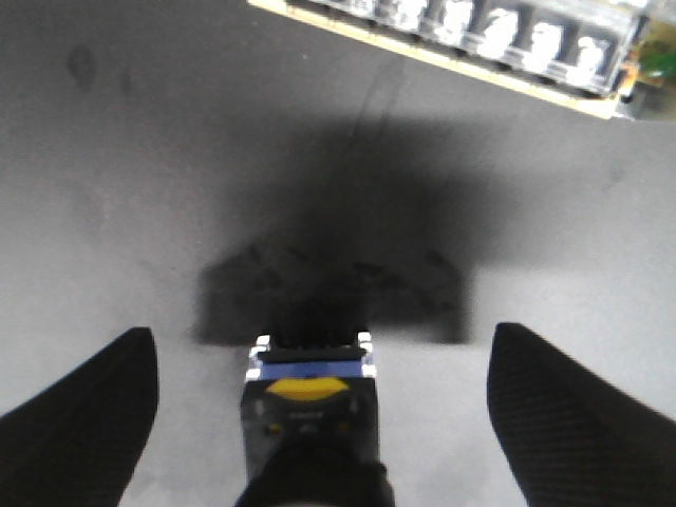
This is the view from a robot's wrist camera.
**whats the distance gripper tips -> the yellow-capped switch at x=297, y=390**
11mm.

